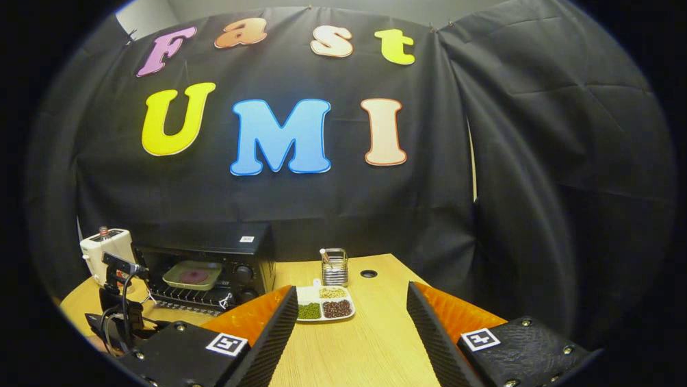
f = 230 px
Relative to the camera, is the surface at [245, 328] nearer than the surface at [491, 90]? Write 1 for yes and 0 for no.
1
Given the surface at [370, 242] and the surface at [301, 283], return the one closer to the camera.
That would be the surface at [301, 283].
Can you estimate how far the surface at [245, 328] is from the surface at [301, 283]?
Roughly 54.9 cm in a straight line.
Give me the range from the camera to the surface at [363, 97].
69.4 cm or so.
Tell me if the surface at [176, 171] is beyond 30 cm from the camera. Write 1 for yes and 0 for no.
1
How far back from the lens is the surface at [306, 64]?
Around 63.9 cm.
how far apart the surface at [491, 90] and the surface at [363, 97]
Around 51.8 cm, point to point.
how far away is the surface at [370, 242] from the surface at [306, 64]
Close to 75.8 cm.
